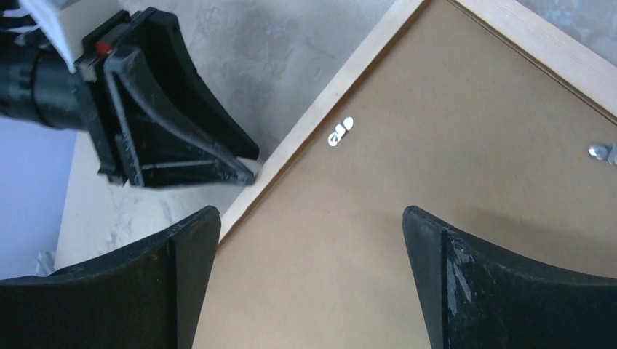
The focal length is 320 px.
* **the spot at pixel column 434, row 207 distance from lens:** 19 centimeters.
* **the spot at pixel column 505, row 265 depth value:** 8 centimeters.
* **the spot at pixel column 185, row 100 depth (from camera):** 23 centimeters.
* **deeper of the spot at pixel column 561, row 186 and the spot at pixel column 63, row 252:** The spot at pixel column 63, row 252.
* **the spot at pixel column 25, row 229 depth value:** 55 centimeters.
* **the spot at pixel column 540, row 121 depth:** 16 centimeters.
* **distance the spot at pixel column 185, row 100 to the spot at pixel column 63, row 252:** 49 centimeters.
